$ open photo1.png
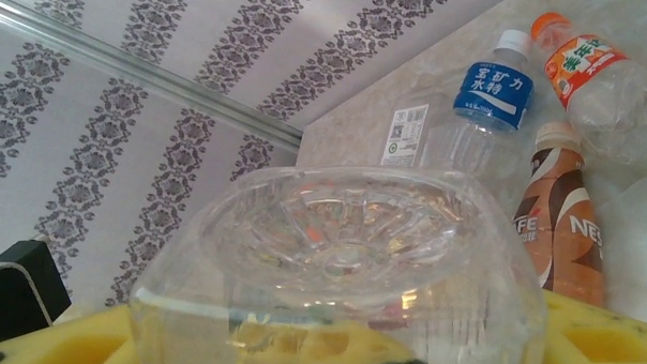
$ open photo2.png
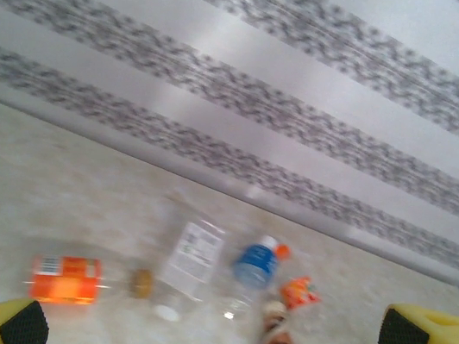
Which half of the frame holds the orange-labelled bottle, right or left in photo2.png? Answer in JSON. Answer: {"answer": "left"}
